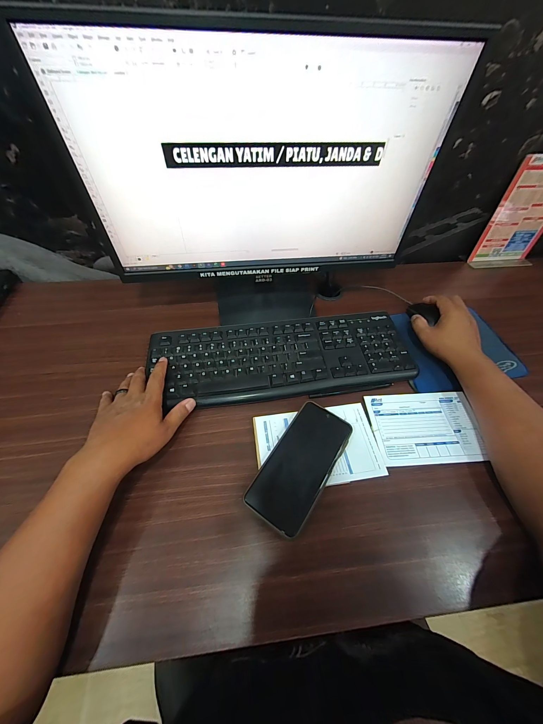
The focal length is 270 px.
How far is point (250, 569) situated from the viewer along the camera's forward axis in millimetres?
293

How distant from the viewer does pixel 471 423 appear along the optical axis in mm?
402

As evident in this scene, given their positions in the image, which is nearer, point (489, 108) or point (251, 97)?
point (251, 97)

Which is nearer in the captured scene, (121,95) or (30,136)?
(121,95)

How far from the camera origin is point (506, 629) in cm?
79.8

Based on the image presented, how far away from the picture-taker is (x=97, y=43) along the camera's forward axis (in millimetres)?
261

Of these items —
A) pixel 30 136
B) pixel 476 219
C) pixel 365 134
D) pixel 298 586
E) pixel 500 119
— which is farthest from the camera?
pixel 476 219

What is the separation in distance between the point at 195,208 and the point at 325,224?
0.207 meters

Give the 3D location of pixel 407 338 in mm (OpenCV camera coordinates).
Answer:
(256, -45, 501)

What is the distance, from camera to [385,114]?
1.093ft

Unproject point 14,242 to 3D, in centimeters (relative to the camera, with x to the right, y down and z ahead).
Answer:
(-50.6, -23.6, 52.6)

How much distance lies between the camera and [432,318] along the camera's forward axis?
1.596 ft

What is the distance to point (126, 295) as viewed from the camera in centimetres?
56.5

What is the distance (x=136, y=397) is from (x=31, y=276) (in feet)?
1.548

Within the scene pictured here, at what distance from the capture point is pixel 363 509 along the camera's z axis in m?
0.332

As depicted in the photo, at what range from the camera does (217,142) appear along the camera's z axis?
332 millimetres

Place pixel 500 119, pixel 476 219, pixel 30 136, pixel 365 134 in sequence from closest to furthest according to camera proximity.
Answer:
pixel 365 134, pixel 30 136, pixel 500 119, pixel 476 219

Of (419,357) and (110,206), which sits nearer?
(110,206)

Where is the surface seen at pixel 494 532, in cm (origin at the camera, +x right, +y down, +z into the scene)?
(27.1, 20.7, 32.4)

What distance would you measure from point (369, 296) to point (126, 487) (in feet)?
1.790

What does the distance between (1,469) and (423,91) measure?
708 millimetres

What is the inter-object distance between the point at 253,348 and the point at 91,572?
0.342 metres

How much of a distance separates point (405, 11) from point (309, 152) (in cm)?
22.1
